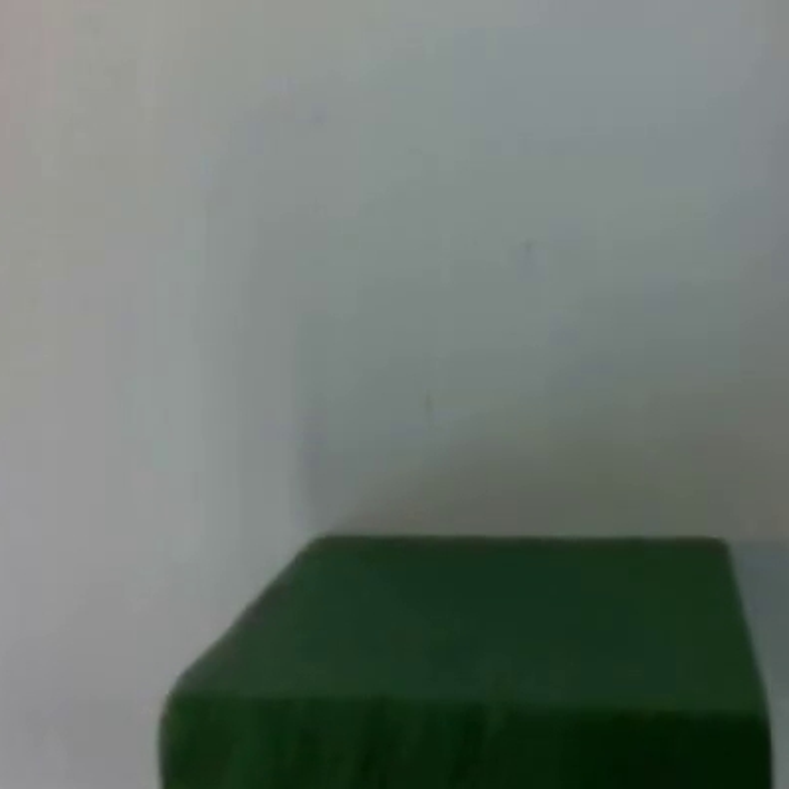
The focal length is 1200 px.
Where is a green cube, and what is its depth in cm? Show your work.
Pixel: (468, 716)
Endpoints: (163, 710), (766, 710)
Apparent size = 766 - 163 = 603 px
Physical size ~ 4.8 cm
Distance = focal length * physical size / apparent size = 1200 * 4.8 / 603 = 9.6 cm
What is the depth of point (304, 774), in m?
0.098
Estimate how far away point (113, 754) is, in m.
0.157
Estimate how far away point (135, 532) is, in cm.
15.1
